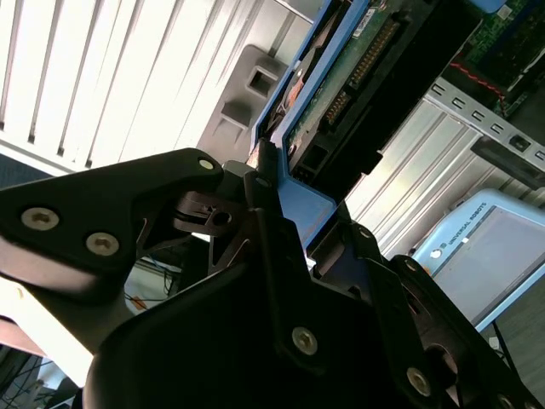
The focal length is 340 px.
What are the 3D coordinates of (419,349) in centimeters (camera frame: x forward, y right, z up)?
(7.8, 3.5, -3.4)

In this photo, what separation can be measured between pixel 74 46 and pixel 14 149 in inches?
7.21

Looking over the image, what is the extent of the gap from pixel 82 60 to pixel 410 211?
50.3cm

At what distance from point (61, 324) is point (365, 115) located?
0.355ft

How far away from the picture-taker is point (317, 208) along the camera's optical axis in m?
0.136

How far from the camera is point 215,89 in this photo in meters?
0.430

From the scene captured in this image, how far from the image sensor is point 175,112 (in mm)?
446

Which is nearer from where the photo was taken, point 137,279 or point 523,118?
point 523,118

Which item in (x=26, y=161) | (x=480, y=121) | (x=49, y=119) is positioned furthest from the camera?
(x=26, y=161)

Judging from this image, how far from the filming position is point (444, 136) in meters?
0.463

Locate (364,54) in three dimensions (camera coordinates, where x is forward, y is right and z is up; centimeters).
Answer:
(11.7, 3.2, 5.2)

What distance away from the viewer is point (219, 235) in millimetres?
114

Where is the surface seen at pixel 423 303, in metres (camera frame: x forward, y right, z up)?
(0.109, 0.050, -0.033)

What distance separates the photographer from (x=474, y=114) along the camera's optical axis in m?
0.274

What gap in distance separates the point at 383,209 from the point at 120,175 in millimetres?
486

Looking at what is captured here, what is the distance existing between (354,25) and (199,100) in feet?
1.098

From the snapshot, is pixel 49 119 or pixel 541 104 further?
pixel 49 119

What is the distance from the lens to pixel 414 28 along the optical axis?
10.7 cm

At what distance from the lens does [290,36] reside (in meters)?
0.397

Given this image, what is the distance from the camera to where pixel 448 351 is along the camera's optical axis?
0.098 meters

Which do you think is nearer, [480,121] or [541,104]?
[480,121]

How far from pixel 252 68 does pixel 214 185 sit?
34.1 cm

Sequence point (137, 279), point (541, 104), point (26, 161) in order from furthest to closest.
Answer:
1. point (137, 279)
2. point (26, 161)
3. point (541, 104)
